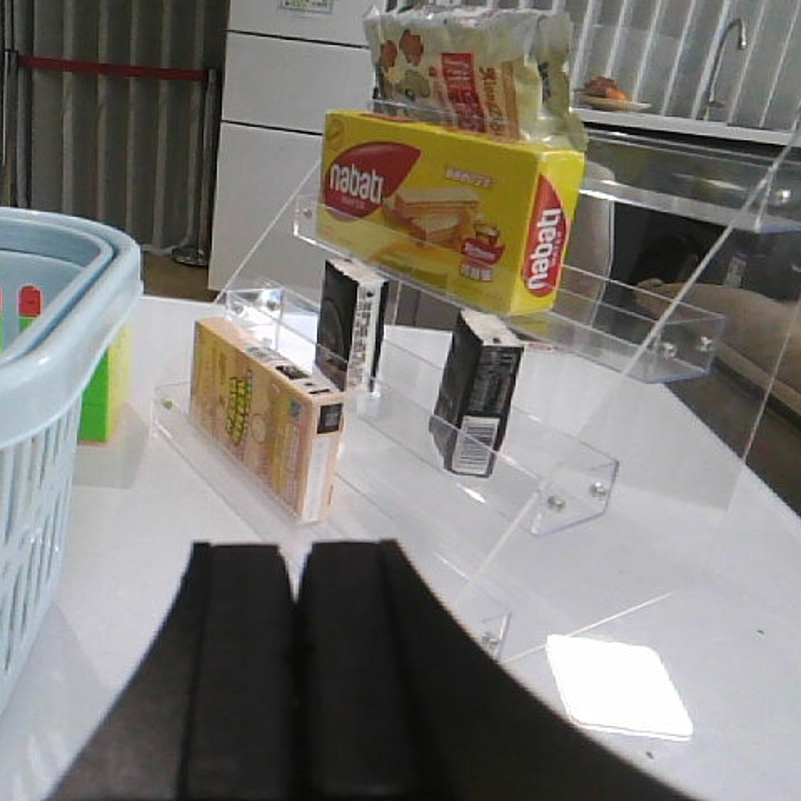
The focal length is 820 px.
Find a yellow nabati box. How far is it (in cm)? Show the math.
Location: (464, 212)
Edge pixels: (429, 285), (457, 130)
Apparent size = √((457 − 429)² + (285 − 130)²) = 158 px
Real size ≈ 9.2 cm
Distance = focal length × real size / apparent size = 820 × 9.2 / 158 = 47.7 cm
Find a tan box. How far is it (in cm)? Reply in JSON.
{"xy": [272, 413], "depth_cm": 50.6}
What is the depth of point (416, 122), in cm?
52.3
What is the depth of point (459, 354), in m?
0.433
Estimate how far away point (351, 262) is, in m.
0.525
